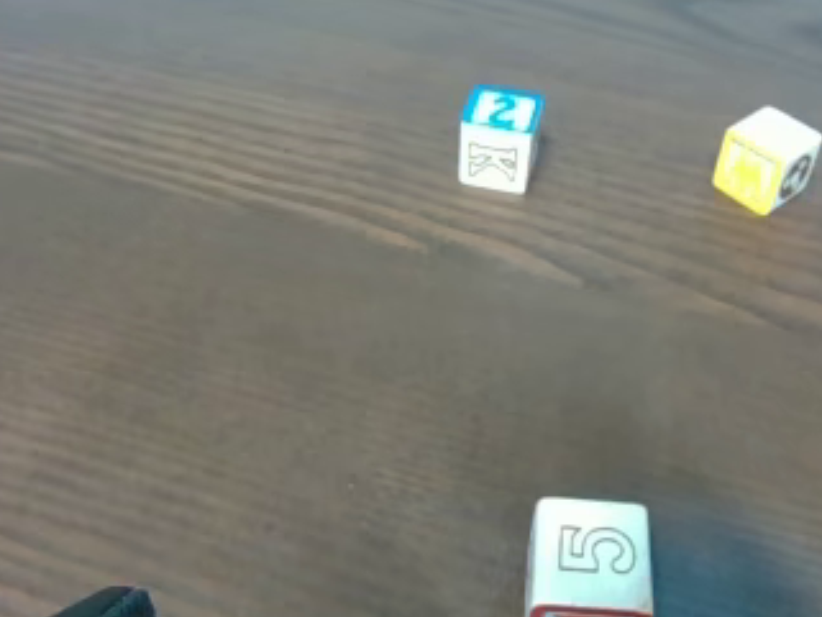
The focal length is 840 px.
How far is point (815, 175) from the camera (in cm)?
38.2
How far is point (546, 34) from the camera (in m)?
0.446
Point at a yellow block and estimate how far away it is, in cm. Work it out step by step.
Location: (749, 172)
Endpoints: (720, 157), (776, 193)
Size in the image = √((776 − 720)² + (193 − 157)²) = 67 px
Actual size ≈ 2.9 cm
Depth = focal length × actual size / size in the image = 840 × 2.9 / 67 = 36.4 cm
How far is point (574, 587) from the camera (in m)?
0.202
